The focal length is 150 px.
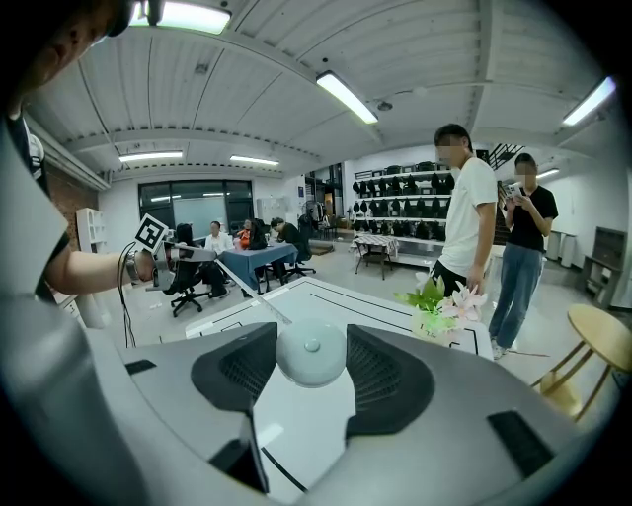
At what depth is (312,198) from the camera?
555.3 centimetres

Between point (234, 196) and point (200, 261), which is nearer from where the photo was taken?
point (200, 261)

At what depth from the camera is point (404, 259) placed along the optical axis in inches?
110.97

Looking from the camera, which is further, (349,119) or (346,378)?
(349,119)

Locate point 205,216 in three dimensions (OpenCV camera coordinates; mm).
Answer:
(-3338, -1075, 3975)

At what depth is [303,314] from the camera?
49.4 centimetres

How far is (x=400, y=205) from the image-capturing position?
264.4cm

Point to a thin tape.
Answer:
[259, 298]

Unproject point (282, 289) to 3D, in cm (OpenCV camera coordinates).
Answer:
(-14.7, 17.8, 68.9)

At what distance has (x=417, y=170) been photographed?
89.24 inches

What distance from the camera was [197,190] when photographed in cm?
366.0

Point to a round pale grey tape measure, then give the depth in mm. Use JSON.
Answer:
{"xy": [311, 354], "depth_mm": 82}

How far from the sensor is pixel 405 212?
8.491ft

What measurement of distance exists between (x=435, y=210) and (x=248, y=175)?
17.078 ft

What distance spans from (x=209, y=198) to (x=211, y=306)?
12.186 feet

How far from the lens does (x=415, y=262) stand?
2.719 metres

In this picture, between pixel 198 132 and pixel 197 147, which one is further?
pixel 197 147

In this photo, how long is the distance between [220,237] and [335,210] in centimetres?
452.4

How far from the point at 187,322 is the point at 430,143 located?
16.935 ft
